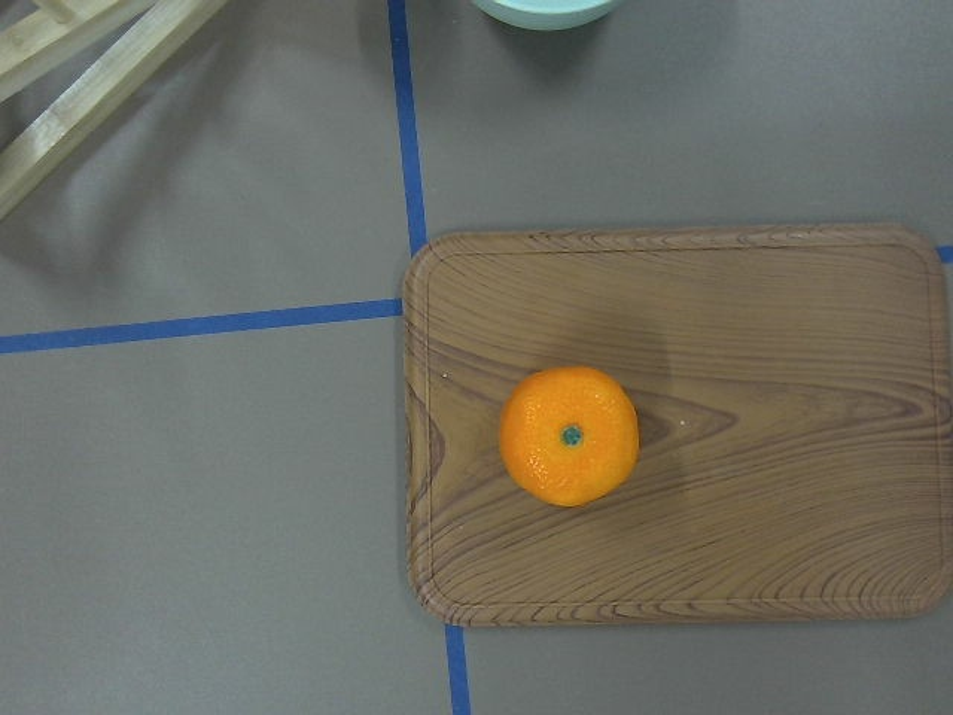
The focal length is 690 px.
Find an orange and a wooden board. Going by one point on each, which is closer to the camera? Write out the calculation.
Orange: pixel (568, 420), depth: about 33.0 cm
Wooden board: pixel (779, 358), depth: about 38.5 cm
Compare the depths: 33.0 < 38.5
Answer: orange
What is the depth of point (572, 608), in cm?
38.0
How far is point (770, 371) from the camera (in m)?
0.385
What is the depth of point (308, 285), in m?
0.400
